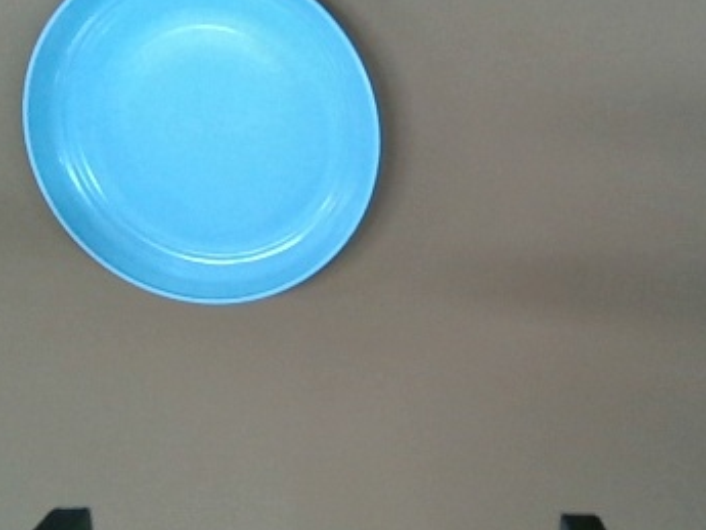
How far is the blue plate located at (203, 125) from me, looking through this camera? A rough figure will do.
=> 458 mm
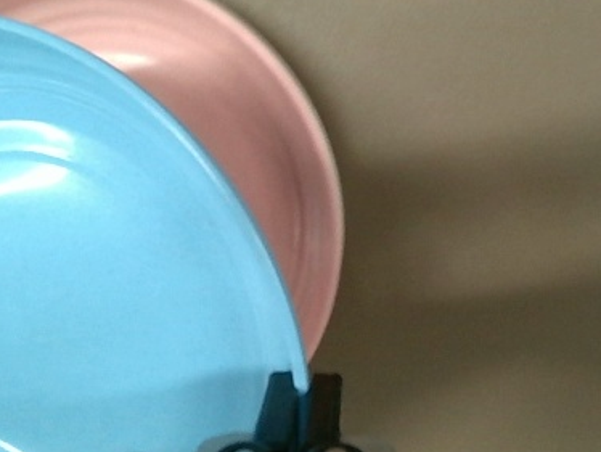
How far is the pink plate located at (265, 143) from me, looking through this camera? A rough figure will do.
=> 254 mm
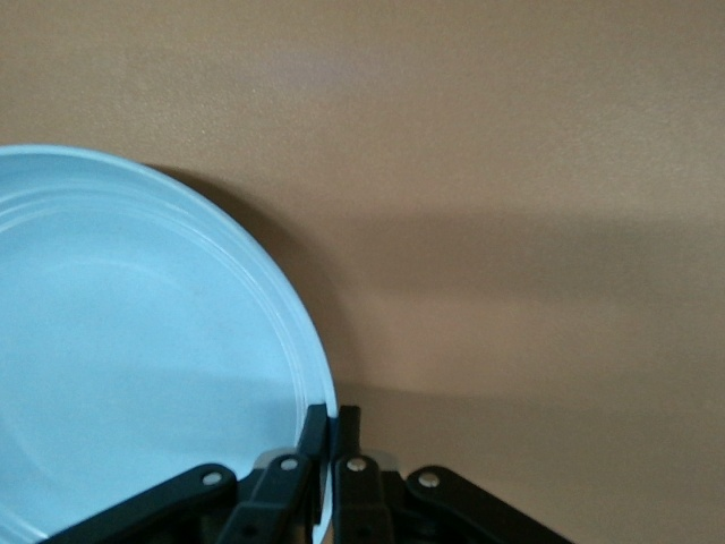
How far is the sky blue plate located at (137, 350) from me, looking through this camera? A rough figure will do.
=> 169 mm
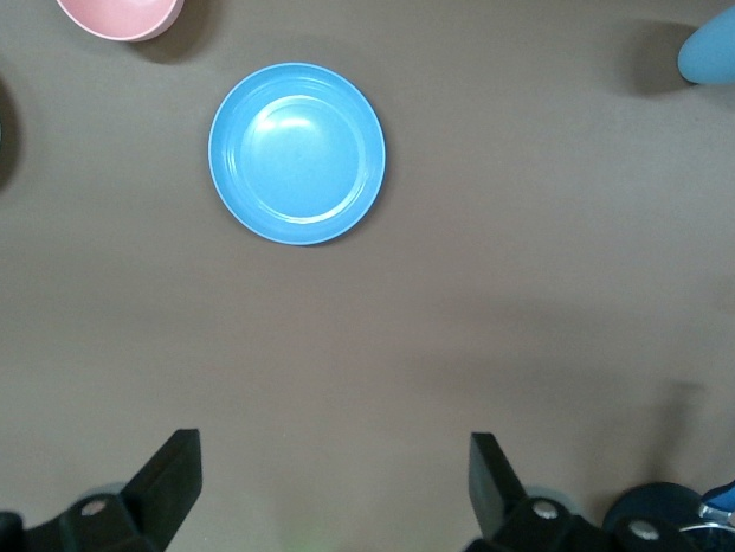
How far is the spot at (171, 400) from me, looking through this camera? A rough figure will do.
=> 611 mm
